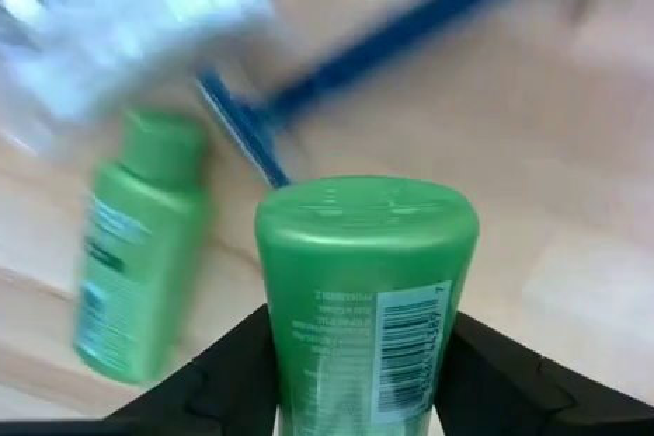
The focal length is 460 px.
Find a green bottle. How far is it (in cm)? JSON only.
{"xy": [146, 229], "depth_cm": 14.0}
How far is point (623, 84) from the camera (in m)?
0.116
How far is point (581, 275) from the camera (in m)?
0.139
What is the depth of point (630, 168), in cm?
12.4
